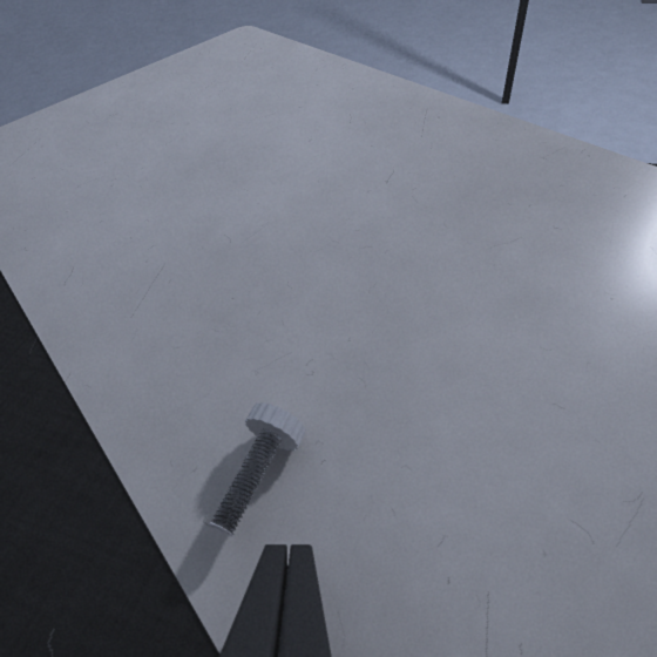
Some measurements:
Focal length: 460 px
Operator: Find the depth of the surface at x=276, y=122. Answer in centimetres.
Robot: 30 cm
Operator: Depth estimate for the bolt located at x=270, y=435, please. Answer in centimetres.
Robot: 14 cm
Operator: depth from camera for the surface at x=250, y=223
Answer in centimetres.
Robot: 23 cm
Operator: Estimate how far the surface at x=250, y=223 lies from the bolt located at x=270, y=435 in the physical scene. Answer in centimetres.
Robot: 13 cm
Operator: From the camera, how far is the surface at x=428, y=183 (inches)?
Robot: 9 in
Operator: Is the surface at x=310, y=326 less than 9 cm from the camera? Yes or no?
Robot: no
